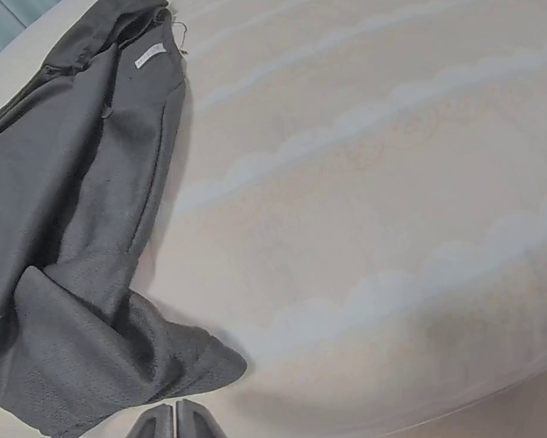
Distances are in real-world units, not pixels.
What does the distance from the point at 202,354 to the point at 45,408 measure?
0.087 meters

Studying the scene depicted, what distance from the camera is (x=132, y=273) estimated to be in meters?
0.123

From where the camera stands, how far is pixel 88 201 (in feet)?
0.520

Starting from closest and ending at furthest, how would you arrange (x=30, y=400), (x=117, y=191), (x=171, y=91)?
(x=30, y=400), (x=117, y=191), (x=171, y=91)

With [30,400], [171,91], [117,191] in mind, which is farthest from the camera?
[171,91]

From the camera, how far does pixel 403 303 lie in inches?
4.12

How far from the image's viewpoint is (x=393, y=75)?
15.7 cm

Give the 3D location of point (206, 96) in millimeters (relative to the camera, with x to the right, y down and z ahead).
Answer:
(-40, -81, 192)

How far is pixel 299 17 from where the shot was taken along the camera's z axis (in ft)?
0.708

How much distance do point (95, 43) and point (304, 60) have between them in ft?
0.764

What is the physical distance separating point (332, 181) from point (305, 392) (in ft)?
0.271

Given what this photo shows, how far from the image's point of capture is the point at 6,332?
11.5 centimetres

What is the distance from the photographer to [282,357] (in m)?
0.105

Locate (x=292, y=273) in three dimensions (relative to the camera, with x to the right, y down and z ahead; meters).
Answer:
(0.008, 0.020, 0.116)

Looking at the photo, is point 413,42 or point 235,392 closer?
point 235,392

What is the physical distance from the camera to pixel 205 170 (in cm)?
15.5

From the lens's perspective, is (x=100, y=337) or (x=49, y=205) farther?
(x=49, y=205)

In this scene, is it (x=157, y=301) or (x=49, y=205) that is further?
(x=49, y=205)

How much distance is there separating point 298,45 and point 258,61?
0.093 feet

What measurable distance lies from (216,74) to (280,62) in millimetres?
46

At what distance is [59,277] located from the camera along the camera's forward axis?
123 mm

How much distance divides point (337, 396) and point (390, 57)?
0.552ft

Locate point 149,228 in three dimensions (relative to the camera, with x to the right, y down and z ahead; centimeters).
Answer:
(-5.8, 0.4, 13.7)
